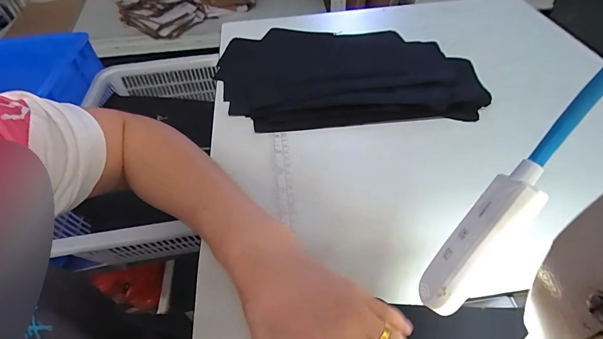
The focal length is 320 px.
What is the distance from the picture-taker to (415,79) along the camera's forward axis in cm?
41.3

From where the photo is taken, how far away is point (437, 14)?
57.8 centimetres

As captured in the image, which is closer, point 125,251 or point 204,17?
point 125,251

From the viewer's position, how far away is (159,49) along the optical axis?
5.954 ft

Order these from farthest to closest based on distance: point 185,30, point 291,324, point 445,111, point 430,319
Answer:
point 185,30 → point 445,111 → point 430,319 → point 291,324

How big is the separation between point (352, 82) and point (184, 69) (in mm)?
459

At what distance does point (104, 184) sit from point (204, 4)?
1.759 metres

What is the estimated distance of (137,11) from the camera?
1.721m

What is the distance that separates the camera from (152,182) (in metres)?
0.287

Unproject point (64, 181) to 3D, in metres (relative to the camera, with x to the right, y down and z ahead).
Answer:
(-0.178, 0.009, 0.247)

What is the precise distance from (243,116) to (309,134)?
8.4 centimetres

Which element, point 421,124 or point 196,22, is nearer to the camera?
point 421,124

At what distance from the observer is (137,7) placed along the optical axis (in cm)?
172.1

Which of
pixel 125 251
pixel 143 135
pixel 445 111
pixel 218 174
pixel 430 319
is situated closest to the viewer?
pixel 430 319

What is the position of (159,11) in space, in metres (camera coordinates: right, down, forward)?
(-0.723, -0.810, 1.680)

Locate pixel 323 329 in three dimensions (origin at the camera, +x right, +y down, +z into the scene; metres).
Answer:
(0.013, 0.091, 0.181)

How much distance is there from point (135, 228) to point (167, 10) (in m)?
1.625

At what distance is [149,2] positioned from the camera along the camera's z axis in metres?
1.677

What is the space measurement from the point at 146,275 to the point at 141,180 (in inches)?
25.25

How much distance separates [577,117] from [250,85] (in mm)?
347

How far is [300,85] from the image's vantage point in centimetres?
41.7

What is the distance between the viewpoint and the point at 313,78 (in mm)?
425

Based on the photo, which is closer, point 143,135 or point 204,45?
point 143,135
